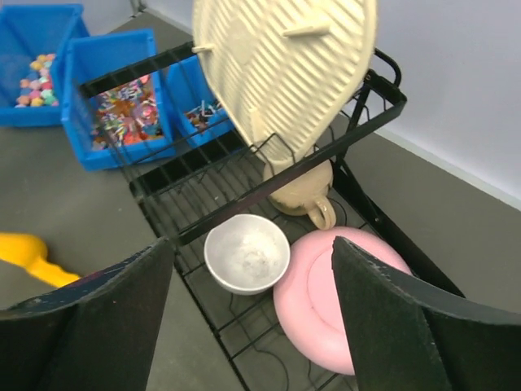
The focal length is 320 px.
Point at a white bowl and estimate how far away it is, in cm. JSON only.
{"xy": [247, 248], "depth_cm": 46.1}
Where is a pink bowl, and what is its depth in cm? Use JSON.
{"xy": [304, 293], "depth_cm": 40.6}
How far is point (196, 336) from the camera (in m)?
0.429
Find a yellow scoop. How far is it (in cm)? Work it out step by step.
Location: (22, 250)
Edge pixels: (30, 273), (45, 244)
Span in pixels = sqrt((45 - 30)**2 + (273 - 244)**2) = 33 px
True span ~ 4.4 cm
Depth = focal length * true span / span in pixels = 320 * 4.4 / 33 = 42.7 cm
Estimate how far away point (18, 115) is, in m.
0.562
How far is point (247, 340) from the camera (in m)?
0.428
